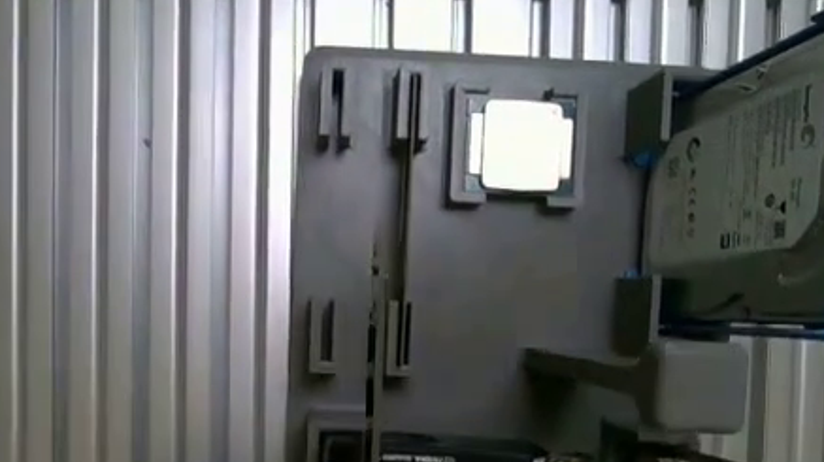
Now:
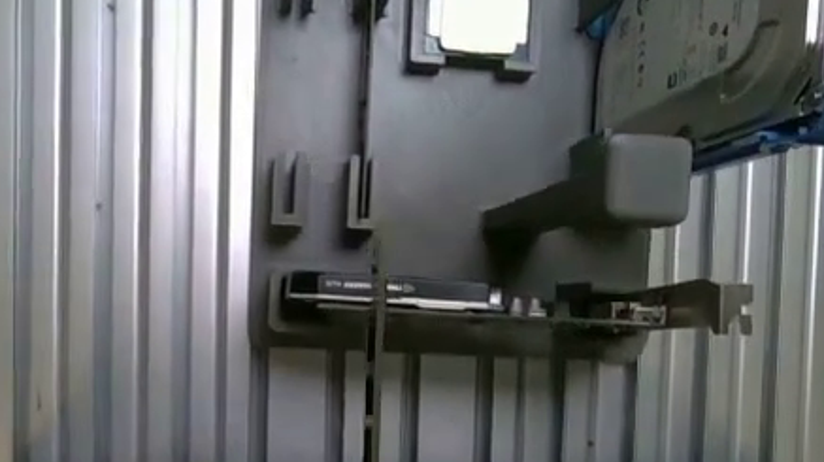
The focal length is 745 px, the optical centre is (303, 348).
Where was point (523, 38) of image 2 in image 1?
[566, 173]
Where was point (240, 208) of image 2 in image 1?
[277, 345]
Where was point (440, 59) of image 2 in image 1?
[480, 197]
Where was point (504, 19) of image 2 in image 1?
[546, 156]
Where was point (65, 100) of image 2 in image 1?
[102, 240]
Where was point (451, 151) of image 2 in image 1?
[492, 287]
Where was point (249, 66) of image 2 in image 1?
[286, 203]
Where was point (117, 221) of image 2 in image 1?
[155, 360]
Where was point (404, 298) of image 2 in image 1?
out of view
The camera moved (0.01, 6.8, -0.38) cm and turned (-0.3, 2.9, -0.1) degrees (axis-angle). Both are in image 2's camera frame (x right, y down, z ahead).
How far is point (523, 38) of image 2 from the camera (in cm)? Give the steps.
In image 1: (566, 173)
Lens distortion: small
With the camera's turn undone = (566, 173) rotated by (0.3, -2.9, 0.1) degrees = (525, 172)
Parallax in y = 172 − 38 = 134 px
Pixels from centre = 172 − 348 = -176 px
Depth = (focal length × move down − pixels from centre × move ahead) ÷ parallax = (745 × 6.8 − (-176) × (-0.38)) ÷ 134 = (5066 − 66.88) ÷ 134 = 4999.12 ÷ 134 = 37.3 cm
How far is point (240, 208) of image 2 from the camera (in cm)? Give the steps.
In image 1: (277, 345)
Lens distortion: small
With the camera's turn undone = (277, 345) rotated by (0.3, -2.9, 0.1) degrees = (239, 341)
Parallax in y = 341 − 208 = 133 px
Pixels from centre = 341 − 348 = -7 px
Depth = (focal length × move down − pixels from centre × move ahead) ÷ parallax = (745 × 6.8 − (-7) × (-0.38)) ÷ 133 = (5066 − 2.66) ÷ 133 = 5063.34 ÷ 133 = 38.1 cm
